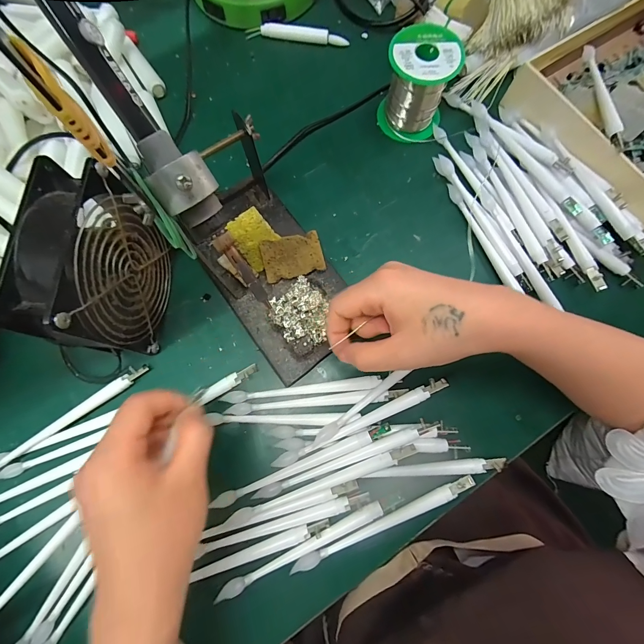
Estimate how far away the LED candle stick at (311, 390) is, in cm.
28.1
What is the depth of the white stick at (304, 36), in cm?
36.9
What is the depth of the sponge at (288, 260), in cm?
29.5
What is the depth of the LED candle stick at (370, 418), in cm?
26.5
